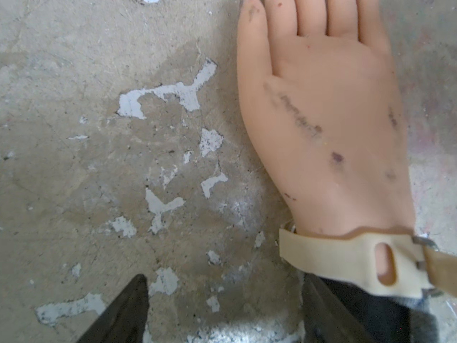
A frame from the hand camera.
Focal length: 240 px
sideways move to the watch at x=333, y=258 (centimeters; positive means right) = 4.2
